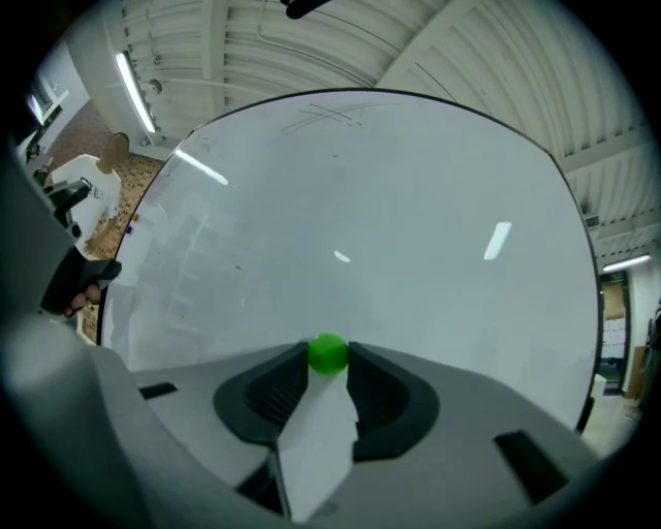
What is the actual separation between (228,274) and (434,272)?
18.2 centimetres

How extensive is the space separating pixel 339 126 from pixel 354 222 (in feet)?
0.561

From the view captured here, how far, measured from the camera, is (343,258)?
124 mm

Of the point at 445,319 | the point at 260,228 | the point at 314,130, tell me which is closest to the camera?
the point at 445,319

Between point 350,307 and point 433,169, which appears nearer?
point 350,307

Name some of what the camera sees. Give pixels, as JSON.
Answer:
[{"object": "magnet", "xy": [329, 353]}]

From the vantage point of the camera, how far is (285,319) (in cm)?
11.6

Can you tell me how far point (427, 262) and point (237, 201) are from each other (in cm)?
20.8

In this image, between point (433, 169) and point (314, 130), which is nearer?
point (433, 169)

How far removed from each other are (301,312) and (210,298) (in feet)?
0.324

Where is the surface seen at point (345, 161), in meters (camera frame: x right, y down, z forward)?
(0.017, -0.114, 0.157)

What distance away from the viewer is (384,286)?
0.113 m

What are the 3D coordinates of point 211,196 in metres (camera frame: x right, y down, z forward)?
(-0.168, -0.093, 0.180)

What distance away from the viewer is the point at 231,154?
0.208m

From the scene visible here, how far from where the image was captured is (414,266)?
0.373 ft

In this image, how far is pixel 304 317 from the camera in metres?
0.115

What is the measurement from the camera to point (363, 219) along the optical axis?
0.132 metres

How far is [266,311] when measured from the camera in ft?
0.395
